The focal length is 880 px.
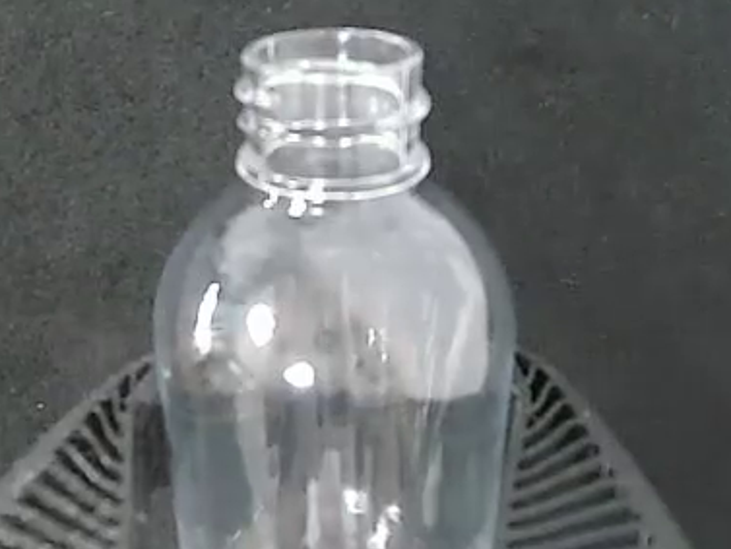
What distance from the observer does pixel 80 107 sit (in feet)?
0.73

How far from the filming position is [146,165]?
0.22 metres

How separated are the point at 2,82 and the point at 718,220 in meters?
0.18

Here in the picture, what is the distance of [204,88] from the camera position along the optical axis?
22.2 centimetres

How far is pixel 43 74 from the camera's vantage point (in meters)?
0.23

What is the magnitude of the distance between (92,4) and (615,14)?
13.4 centimetres

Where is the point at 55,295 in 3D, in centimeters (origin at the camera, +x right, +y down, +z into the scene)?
(-7.6, 0.5, 21.3)

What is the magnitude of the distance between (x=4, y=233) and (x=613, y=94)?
0.507 feet

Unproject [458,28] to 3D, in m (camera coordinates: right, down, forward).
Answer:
(0.023, -0.062, 0.224)

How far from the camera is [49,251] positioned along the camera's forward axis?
0.21 m

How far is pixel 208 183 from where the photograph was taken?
0.712ft

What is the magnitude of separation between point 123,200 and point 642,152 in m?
0.13

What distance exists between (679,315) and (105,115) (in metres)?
0.15

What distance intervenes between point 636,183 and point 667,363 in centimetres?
4.3

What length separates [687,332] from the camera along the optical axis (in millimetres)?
206

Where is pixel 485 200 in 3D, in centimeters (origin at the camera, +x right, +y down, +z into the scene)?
(2.9, -1.8, 21.4)

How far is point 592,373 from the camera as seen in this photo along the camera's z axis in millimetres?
205

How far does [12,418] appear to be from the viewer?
0.677 ft
